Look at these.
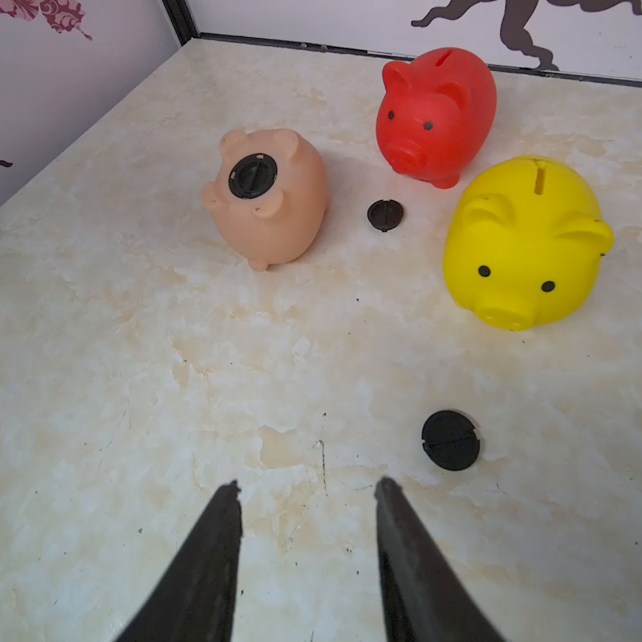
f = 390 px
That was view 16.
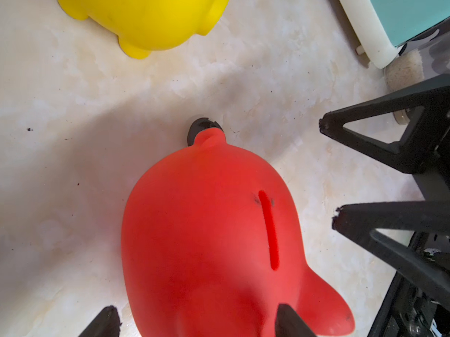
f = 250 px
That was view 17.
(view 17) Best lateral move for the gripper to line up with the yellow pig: left.
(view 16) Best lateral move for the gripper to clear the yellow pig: left.
